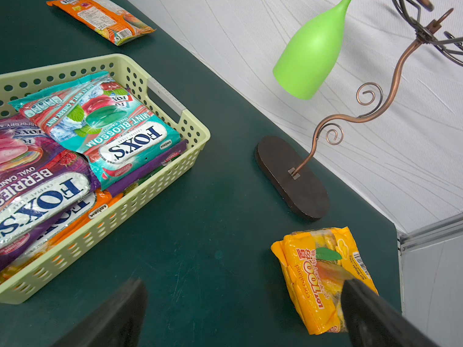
Prompt: Relative to the purple packet at (x=164, y=158), is the yellow candy packet at (x=316, y=275) on the left or the right in the image?
Response: Right

Prompt: Is the yellow candy packet at (x=316, y=275) down or up from the purple packet at (x=164, y=158) as it appears in the image?
Response: Down

